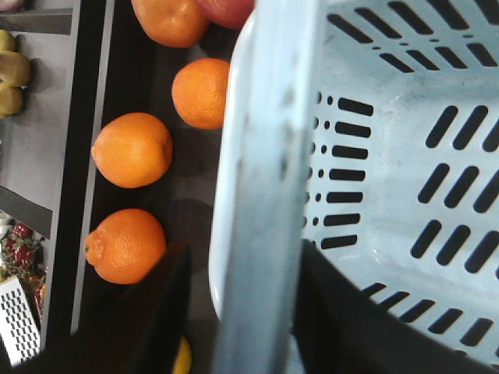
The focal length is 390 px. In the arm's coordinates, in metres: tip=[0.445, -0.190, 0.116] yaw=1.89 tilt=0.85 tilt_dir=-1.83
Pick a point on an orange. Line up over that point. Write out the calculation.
Orange: pixel (127, 245)
Going straight down, the gripper lands at: (242, 268)
Error right in the picture: about -0.324 m
Error up in the picture: about -0.041 m, ignoring height (the point only appears above the landing spot because of the viewpoint)
Picture right, in the arm's axes = (cos(yaw), sin(yaw)) = (cos(1.89), sin(1.89)) = (-0.314, 0.949)
Picture up, in the arm's axes = (-sin(yaw), cos(yaw)) = (-0.949, -0.314)
Move = error right * picture right + error up * picture up = -0.324 * (-0.314, 0.949) + (-0.041) * (-0.949, -0.314) = (0.141, -0.295) m
Target = tip + move = (0.445, -0.190) + (0.141, -0.295) = (0.586, -0.485) m
Length of the move = sqrt(0.141^2 + (-0.295)^2) = 0.327 m
Lined up before moving (within 0.02 m)? 0.327 >= 0.02, so no
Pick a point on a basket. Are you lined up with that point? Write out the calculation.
Basket: pixel (402, 206)
Going straight down, the gripper lands at: (242, 268)
Error right in the picture: about -0.024 m, ignoring height (the point only appears right of the landing spot because of the viewpoint)
Error up in the picture: about 0.014 m
Picture right, in the arm's axes = (cos(yaw), sin(yaw)) = (cos(1.89), sin(1.89)) = (-0.314, 0.949)
Picture up, in the arm's axes = (-sin(yaw), cos(yaw)) = (-0.949, -0.314)
Move = error right * picture right + error up * picture up = -0.024 * (-0.314, 0.949) + 0.014 * (-0.949, -0.314) = (-0.006, -0.027) m
Target = tip + move = (0.445, -0.190) + (-0.006, -0.027) = (0.439, -0.217) m
Length of the move = sqrt((-0.006)^2 + (-0.027)^2) = 0.028 m
Lined up (within 0.02 m)? 0.028 >= 0.02, so no
